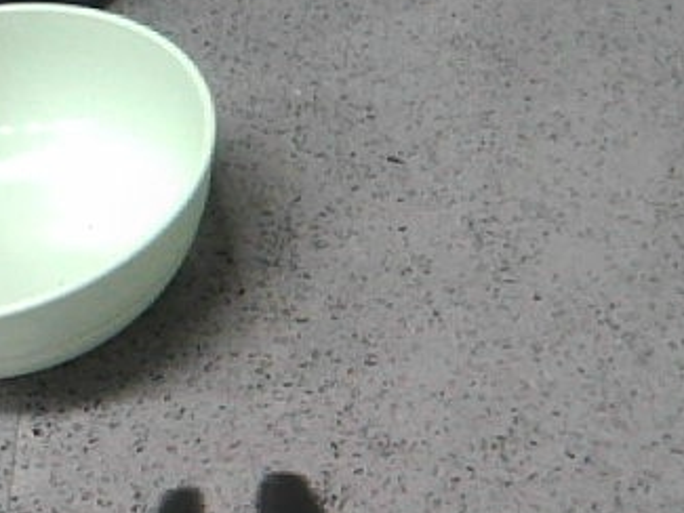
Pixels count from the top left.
How far from the camera would you say the spot at <283, 217> is?
A: 16.7 centimetres B: 34.1 centimetres C: 8.1 centimetres
Answer: B: 34.1 centimetres
camera to the spot at <270, 7> distance pls
A: 19.7 centimetres B: 28.9 centimetres C: 42.4 centimetres D: 13.5 centimetres
Answer: C: 42.4 centimetres
Compare the spot at <459, 478> with the spot at <36, 19>: which one is closer to the camera?
A: the spot at <459, 478> B: the spot at <36, 19>
Answer: A: the spot at <459, 478>
What is the distance between the camera and the spot at <194, 377>?
A: 51.4 centimetres B: 89.6 centimetres C: 29.4 centimetres
Answer: C: 29.4 centimetres
Let me know the depth of the spot at <680, 188>.
A: 62.4 centimetres B: 34.7 centimetres C: 112.4 centimetres
Answer: B: 34.7 centimetres
Distance of the spot at <377, 226> from the lens?
A: 33.6 centimetres B: 49.5 centimetres
Answer: A: 33.6 centimetres
